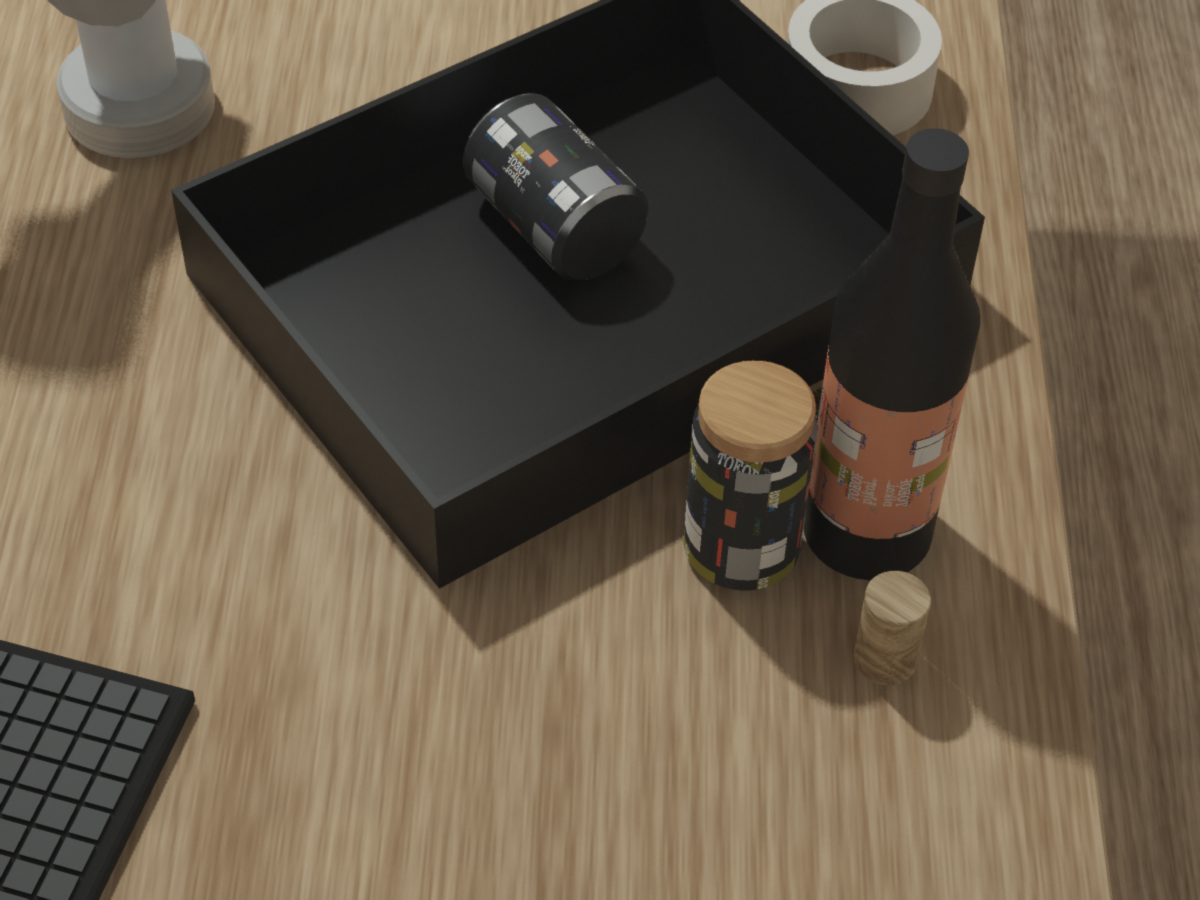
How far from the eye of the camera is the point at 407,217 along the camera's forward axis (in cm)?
144.8

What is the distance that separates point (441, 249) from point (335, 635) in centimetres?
30.4

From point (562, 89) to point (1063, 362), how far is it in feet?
3.465

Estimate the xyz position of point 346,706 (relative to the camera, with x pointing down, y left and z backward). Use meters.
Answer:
(0.141, 0.139, -1.213)

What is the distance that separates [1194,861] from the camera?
202.6cm

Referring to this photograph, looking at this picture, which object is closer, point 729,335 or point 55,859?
point 55,859

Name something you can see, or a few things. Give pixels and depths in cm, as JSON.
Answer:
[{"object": "bottle", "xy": [895, 378], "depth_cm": 113.8}, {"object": "can", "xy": [555, 187], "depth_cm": 137.0}]

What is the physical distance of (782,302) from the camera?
1406 mm

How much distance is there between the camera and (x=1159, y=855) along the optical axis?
79.89 inches

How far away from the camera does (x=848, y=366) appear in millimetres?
1153

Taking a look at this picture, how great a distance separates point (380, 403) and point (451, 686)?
0.684 feet

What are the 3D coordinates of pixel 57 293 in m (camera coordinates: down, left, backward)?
(-0.099, 0.344, -1.404)

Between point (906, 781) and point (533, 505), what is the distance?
0.261 m

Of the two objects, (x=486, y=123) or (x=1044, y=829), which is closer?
(x=1044, y=829)

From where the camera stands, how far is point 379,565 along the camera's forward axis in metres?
1.274

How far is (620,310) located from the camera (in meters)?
1.400

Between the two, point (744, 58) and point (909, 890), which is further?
point (744, 58)

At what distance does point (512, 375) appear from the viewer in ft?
4.473
